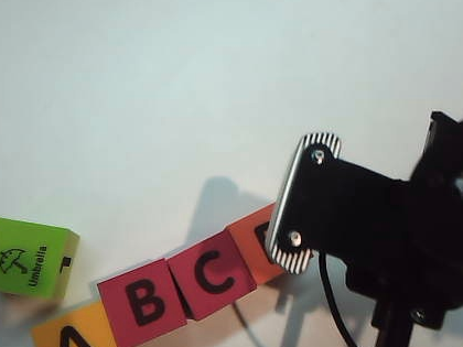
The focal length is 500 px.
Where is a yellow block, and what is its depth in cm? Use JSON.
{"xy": [75, 344], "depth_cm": 34.5}
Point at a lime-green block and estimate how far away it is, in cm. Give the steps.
Location: (29, 256)
Edge pixels: (21, 295), (33, 224)
Size in pixels = sqrt((33 - 21)^2 + (295 - 224)^2) = 72 px
Real size ≈ 4.9 cm
Depth = focal length * real size / size in pixels = 500 * 4.9 / 72 = 34.0 cm
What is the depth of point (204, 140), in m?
0.444
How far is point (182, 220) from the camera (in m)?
0.425
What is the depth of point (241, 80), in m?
0.461
